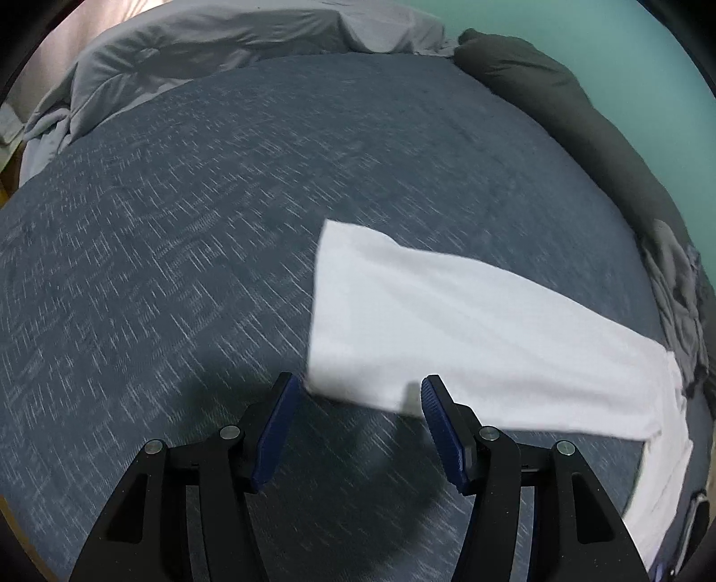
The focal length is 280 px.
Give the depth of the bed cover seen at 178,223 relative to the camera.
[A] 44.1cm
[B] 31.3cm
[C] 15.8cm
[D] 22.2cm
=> [C]
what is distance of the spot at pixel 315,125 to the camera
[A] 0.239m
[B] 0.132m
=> [A]
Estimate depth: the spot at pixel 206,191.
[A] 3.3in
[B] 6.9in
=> [B]
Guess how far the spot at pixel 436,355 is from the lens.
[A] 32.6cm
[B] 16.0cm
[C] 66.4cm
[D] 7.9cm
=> [B]
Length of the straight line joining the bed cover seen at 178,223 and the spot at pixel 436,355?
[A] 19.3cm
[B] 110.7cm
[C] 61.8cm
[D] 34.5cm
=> [A]
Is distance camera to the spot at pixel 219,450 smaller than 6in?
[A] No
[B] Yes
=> [B]
